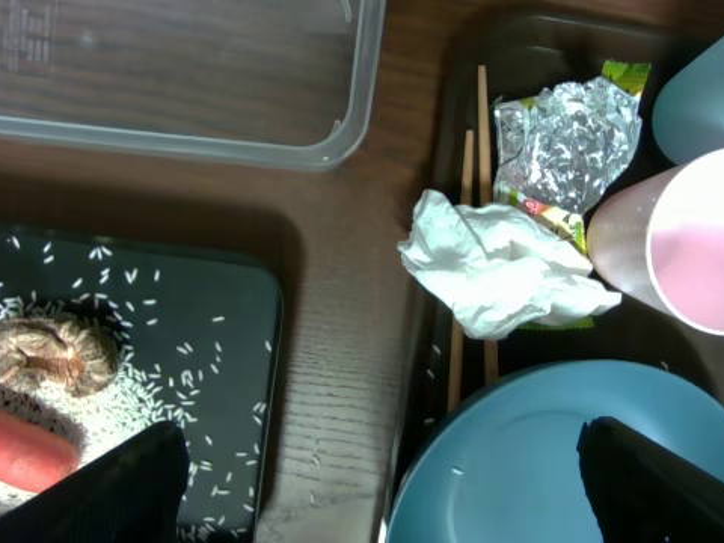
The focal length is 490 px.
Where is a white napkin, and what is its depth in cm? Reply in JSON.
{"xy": [496, 266], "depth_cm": 24.5}
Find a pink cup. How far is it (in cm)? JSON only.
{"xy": [708, 240], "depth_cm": 24.4}
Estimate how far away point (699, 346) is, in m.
0.285
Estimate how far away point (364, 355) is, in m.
0.283
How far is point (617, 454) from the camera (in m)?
0.083
